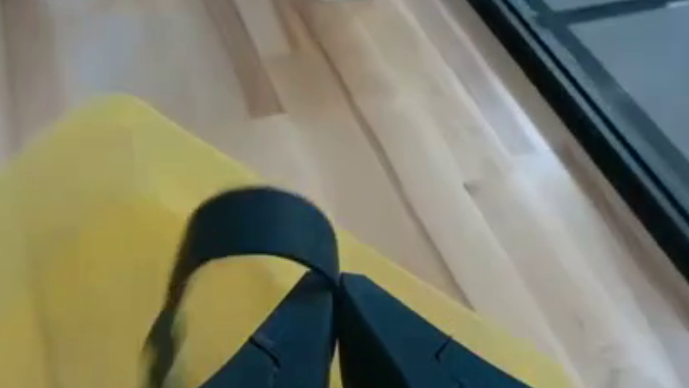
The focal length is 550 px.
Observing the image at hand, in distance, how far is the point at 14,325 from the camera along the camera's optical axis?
25.1 centimetres

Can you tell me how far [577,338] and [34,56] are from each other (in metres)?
0.379

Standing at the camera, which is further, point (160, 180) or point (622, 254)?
point (622, 254)

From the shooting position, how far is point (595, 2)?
2040mm

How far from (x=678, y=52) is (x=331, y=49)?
1.950 m

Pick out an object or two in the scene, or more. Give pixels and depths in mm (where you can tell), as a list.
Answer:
- bin (10,262): 250 mm
- black rubber band (252,224)

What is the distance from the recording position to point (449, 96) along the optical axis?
1.295 feet

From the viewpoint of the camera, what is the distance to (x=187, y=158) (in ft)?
0.899

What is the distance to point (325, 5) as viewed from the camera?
431 mm

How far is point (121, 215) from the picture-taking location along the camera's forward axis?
0.295 m

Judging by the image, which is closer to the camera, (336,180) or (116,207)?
(116,207)

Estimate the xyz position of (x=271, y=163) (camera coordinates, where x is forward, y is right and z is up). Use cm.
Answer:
(33.5, -4.6, 1.9)

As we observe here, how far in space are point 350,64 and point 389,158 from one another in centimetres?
8.6

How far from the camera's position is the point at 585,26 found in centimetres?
195.5

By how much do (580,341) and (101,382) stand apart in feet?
0.811

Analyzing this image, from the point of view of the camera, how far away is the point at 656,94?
1.804 meters

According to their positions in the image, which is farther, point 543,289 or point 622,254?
point 622,254

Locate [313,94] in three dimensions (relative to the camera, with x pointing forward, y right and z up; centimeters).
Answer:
(37.5, -2.2, 6.7)
